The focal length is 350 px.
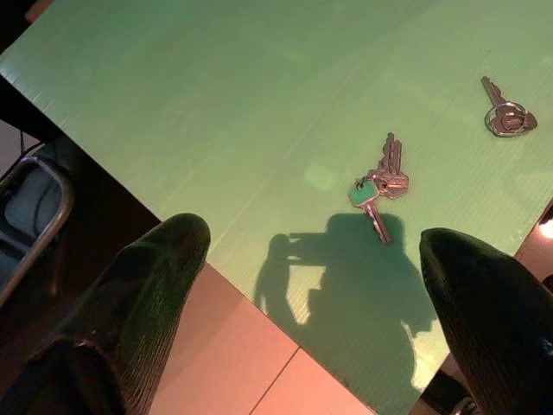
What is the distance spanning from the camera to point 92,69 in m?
0.38

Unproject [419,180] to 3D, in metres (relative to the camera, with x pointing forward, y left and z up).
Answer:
(0.227, -0.091, 0.019)

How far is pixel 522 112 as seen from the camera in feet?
0.73

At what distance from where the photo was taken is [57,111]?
364 millimetres

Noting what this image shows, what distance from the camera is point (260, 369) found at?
762 millimetres

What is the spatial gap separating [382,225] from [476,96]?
0.11 metres

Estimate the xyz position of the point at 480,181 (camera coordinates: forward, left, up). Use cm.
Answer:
(21.6, -12.6, 1.7)

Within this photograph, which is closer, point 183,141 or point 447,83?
point 447,83

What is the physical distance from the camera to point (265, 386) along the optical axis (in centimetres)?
75.4

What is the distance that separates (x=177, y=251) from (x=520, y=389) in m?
0.07

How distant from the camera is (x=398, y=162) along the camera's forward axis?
0.23m

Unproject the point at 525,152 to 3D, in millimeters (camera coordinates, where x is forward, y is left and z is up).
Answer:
(215, -153, 36)

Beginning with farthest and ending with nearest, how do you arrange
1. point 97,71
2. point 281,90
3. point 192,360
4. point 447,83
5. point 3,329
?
1. point 192,360
2. point 3,329
3. point 97,71
4. point 281,90
5. point 447,83

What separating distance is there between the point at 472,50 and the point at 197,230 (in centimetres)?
25.5

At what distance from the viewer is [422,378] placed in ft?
0.62

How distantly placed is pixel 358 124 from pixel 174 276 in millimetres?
209

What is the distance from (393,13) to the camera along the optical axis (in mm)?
285

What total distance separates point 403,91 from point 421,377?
0.19 metres

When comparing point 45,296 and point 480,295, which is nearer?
point 480,295

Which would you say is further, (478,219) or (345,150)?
(345,150)

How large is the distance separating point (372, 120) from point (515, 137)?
0.09 m

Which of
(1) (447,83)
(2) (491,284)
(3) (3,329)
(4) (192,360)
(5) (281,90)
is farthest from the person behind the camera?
(4) (192,360)

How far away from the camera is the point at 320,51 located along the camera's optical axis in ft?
0.96
